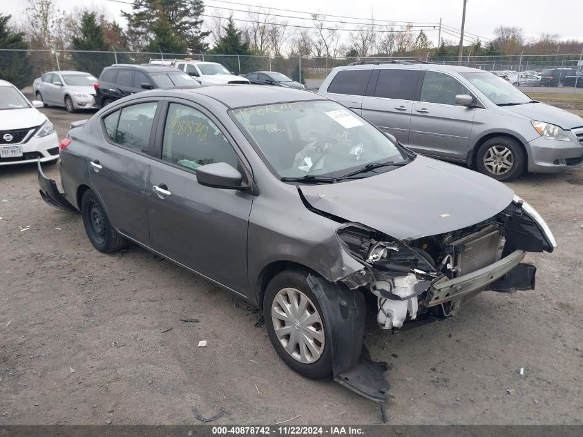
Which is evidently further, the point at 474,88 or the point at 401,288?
the point at 474,88

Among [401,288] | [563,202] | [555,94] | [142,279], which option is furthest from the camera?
[555,94]

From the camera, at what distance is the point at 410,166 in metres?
3.85

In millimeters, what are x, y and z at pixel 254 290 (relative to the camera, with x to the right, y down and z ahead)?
(-266, 522, 3386)

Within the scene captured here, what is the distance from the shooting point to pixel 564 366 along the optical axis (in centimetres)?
324

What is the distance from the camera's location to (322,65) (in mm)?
32627

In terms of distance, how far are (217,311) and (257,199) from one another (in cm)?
124

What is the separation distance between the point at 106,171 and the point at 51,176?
14.9 ft

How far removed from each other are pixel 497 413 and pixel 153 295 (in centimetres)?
293

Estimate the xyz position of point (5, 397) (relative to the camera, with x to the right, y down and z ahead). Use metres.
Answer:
(-1.84, 1.15, 3.02)

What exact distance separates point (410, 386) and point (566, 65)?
1098 inches

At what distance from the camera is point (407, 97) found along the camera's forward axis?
8502 mm

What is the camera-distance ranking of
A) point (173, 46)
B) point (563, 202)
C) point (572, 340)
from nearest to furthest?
1. point (572, 340)
2. point (563, 202)
3. point (173, 46)

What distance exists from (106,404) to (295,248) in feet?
5.06

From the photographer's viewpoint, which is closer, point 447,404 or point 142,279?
point 447,404

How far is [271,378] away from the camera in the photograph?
3158 mm

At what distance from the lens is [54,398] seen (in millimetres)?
3009

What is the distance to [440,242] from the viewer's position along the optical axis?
307cm

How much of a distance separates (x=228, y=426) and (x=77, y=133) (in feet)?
12.5

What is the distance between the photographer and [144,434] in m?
2.71

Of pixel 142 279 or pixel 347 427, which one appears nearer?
pixel 347 427

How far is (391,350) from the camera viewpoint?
3.46 meters

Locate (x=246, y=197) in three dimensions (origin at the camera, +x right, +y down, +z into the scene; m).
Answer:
(-0.32, -0.15, 3.33)
